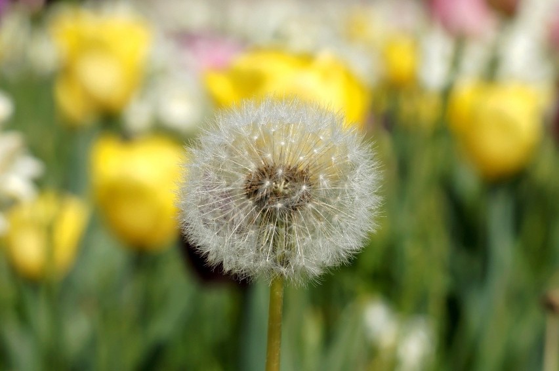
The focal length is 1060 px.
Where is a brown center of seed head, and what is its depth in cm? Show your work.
Pixel: (279, 187)
Opposite edges: (245, 185), (310, 189)
Size in pixels = sqrt((310 - 245)^2 + (189 - 185)^2) = 65 px
Physical size ≈ 1.5 cm
Distance from the camera = focal length * physical size / size in pixels = 1060 * 1.5 / 65 = 24.5 cm
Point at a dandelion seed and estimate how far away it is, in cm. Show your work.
Pixel: (279, 191)
Opposite edges: (179, 200), (378, 181)
Size in pixels = sqrt((378 - 179)^2 + (200 - 181)^2) = 200 px
Physical size ≈ 4.7 cm
Distance from the camera = focal length * physical size / size in pixels = 1060 * 4.7 / 200 = 24.9 cm
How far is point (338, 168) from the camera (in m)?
0.258
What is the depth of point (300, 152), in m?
0.253
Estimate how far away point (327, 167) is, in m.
0.255
